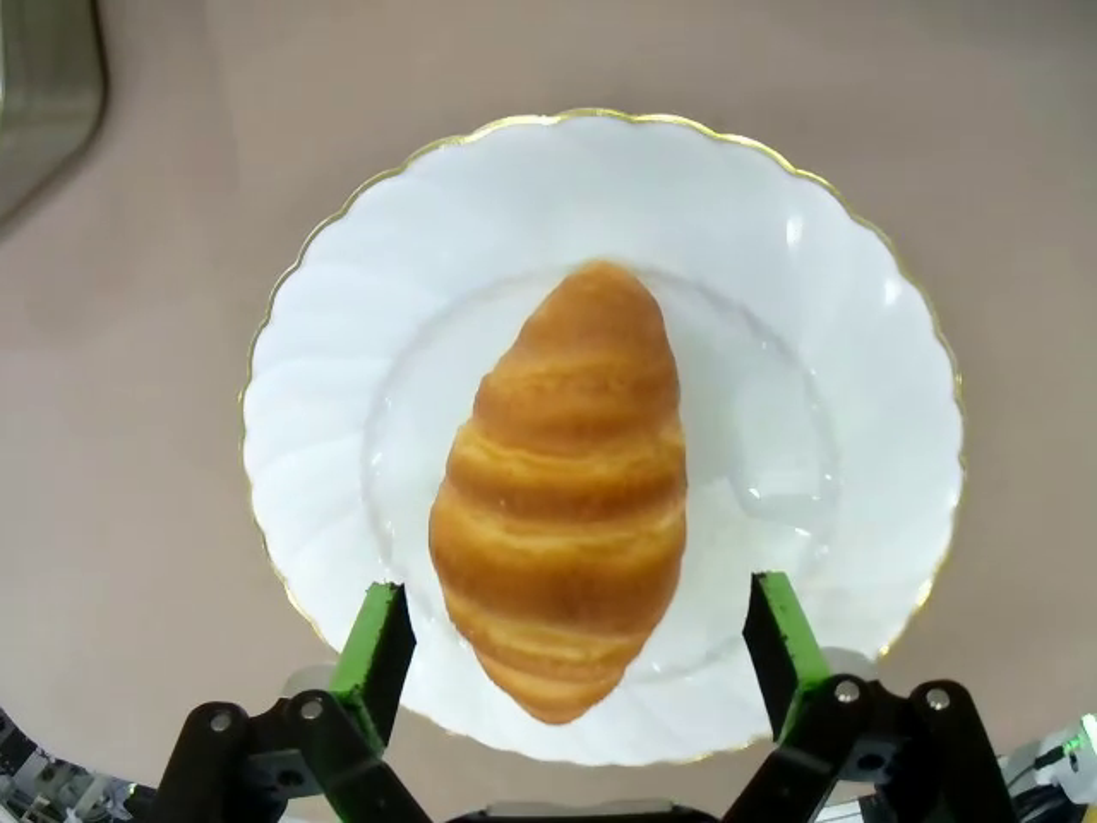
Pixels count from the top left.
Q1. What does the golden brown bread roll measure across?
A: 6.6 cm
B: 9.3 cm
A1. A

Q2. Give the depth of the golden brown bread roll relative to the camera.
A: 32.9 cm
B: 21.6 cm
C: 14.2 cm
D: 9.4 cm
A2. C

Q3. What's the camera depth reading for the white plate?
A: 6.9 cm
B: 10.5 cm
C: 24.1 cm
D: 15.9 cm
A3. D

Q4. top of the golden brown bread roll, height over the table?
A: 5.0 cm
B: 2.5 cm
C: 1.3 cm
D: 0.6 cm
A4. A

